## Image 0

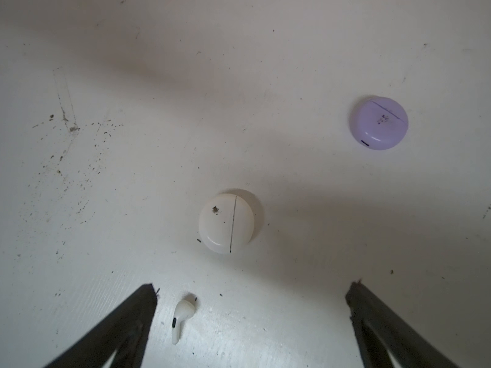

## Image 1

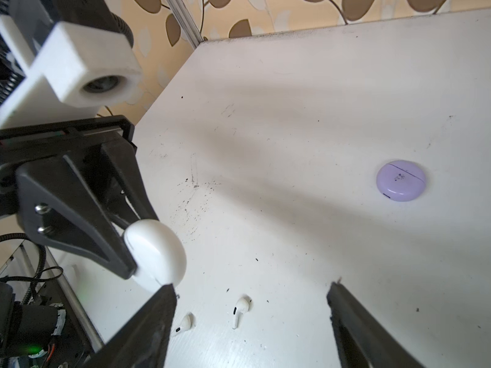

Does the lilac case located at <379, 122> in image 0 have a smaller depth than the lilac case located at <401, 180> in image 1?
Yes
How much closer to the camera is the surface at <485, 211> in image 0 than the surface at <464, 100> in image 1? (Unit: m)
0.083 metres
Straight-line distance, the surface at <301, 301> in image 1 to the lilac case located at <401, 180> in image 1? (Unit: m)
0.178 metres
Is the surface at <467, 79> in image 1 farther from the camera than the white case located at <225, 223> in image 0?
Yes
